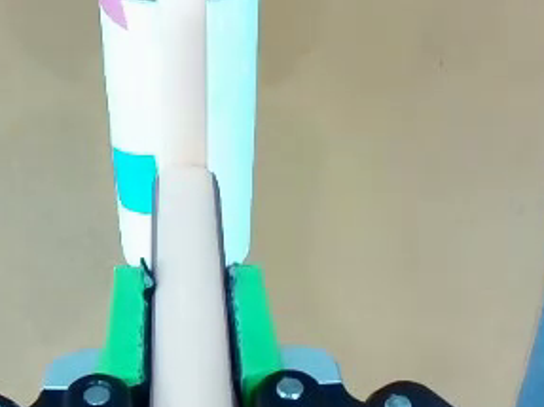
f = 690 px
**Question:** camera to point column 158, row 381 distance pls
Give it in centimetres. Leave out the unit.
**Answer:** 11.8

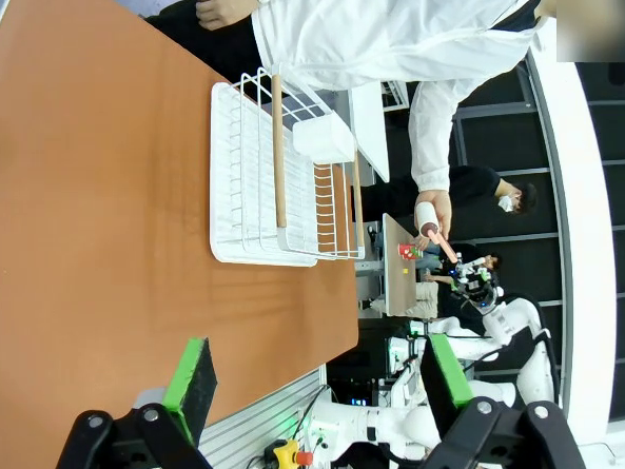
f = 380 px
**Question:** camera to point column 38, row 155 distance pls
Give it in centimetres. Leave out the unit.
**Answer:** 31.6

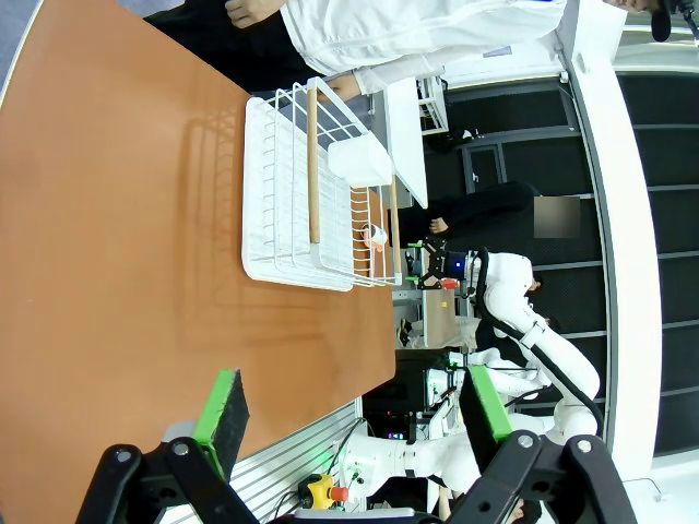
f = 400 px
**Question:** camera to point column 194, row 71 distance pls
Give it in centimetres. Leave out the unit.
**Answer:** 50.4

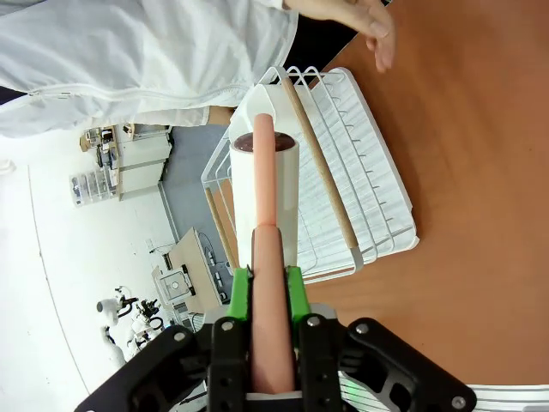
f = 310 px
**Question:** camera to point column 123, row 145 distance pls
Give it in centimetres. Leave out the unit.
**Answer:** 411.2

